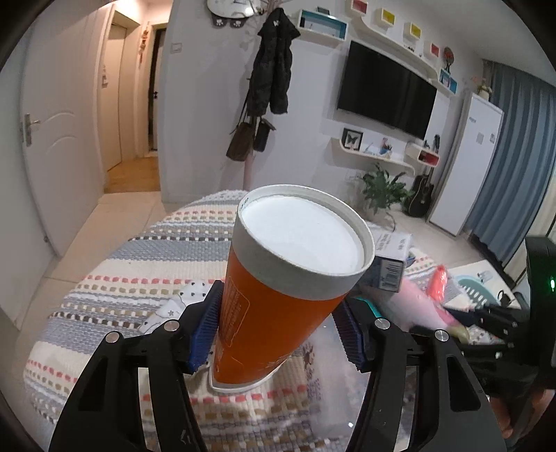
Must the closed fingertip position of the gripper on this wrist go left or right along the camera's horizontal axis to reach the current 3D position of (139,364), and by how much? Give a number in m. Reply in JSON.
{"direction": "left", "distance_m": 0.053}

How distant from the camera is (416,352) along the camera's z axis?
0.061m

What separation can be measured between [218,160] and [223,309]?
1651mm

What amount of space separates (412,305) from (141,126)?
3372mm

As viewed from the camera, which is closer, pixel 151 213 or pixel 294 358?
pixel 294 358

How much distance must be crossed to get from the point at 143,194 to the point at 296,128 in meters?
1.530

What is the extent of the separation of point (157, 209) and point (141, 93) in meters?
1.952

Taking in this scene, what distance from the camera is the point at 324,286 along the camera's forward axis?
6.3 centimetres

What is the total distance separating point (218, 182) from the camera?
167.8 centimetres

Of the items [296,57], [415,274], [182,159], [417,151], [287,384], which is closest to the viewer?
[287,384]

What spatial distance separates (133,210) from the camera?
1.550 m

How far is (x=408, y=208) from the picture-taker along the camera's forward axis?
2.166m

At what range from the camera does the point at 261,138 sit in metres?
1.289

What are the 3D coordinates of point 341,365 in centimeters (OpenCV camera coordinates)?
(6.1, 13.0, 17.0)

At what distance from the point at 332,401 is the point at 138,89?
11.042 feet

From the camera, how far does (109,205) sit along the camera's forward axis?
154.6 cm

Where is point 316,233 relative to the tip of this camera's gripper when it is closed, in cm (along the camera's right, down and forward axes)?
(1.5, -3.3, -4.9)

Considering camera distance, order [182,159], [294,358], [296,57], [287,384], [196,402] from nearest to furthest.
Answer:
[196,402] < [287,384] < [294,358] < [296,57] < [182,159]

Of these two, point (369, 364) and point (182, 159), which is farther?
point (182, 159)

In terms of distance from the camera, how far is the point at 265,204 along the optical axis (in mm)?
86

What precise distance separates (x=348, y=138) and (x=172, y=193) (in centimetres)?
156.6

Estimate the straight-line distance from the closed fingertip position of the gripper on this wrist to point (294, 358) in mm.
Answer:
93

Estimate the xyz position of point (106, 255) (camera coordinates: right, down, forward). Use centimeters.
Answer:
(-117.7, 17.3, 111.3)

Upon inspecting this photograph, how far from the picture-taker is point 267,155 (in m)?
1.623

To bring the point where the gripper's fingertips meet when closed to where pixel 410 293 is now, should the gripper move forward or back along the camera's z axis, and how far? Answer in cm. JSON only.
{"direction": "forward", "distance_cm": 4.3}

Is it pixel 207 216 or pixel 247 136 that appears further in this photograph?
pixel 247 136

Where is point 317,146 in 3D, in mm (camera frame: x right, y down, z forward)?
(323, -694, 1651)
